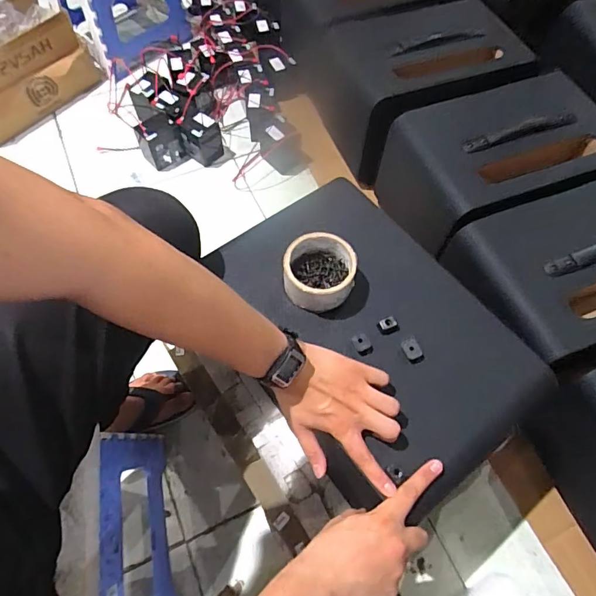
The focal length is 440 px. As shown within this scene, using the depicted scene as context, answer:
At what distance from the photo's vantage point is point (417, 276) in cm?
57.0

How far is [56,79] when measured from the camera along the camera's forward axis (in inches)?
47.30

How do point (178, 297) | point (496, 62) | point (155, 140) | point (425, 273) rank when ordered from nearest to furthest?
point (178, 297), point (425, 273), point (496, 62), point (155, 140)

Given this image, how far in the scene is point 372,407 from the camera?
465 mm

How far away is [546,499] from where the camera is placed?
0.783m

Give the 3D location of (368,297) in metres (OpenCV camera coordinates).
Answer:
(0.090, 0.000, 0.558)

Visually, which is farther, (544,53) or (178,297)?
(544,53)

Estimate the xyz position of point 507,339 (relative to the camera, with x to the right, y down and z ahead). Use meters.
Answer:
(0.247, 0.049, 0.517)

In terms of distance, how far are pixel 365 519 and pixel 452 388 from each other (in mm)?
173

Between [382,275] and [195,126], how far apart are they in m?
0.735

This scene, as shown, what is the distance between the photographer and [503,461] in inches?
30.99

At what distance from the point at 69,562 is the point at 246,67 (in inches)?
46.76

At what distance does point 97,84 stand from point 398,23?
2.847ft

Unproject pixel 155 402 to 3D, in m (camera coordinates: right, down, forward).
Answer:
(-0.269, 0.197, 0.825)

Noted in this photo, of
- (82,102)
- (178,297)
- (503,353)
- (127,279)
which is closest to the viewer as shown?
(127,279)

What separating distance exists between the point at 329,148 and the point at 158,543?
0.984 m

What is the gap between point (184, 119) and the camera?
107.9cm

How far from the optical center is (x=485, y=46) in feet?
3.242

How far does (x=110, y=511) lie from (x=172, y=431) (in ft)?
0.772

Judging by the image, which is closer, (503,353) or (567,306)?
(503,353)

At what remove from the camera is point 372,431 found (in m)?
0.477

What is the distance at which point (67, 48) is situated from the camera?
1219 millimetres

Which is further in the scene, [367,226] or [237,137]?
[237,137]
